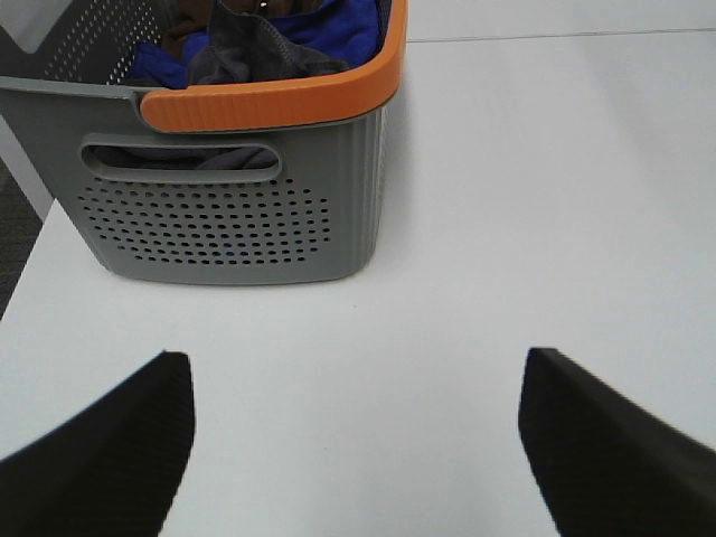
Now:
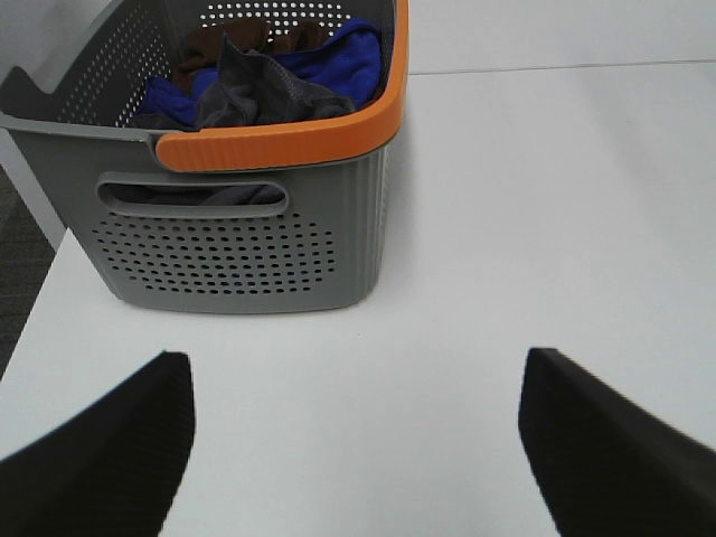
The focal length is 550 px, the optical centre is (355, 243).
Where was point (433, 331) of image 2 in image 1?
[431, 303]
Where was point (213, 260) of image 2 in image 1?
[203, 228]
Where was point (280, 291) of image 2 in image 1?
[274, 262]
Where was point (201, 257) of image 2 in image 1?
[192, 226]
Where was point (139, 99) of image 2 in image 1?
[127, 64]
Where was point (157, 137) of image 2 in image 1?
[141, 94]
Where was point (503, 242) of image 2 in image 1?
[504, 213]
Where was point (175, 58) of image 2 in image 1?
[164, 23]
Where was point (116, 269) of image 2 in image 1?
[104, 238]
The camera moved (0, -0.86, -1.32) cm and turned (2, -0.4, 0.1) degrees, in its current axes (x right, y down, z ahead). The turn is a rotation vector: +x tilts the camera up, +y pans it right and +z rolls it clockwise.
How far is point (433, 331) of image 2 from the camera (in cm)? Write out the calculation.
Same point in image 1: (431, 303)
Lens distortion: small
With the camera's turn undone = (431, 303) rotated by (-2, 0.4, -0.1) degrees = (435, 322)
Disparity in y = 322 - 331 = -9 px, too small to triangulate
Depth ≈ 44.3 cm
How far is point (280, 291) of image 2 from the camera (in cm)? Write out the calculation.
Same point in image 1: (274, 262)
Lens distortion: small
With the camera's turn undone = (274, 262) rotated by (-2, 0.4, -0.1) degrees = (278, 281)
Disparity in y = 281 - 291 = -10 px
Pixels from centre = 281 - 243 = 38 px
Depth = (focal length * move down - pixels from centre * move ahead) / disparity = (550 * (-0.86) - 38 * (-1.32)) / (-10) = (-473 - (-50.16)) / (-10) = -422.84 / (-10) = 42.3 cm
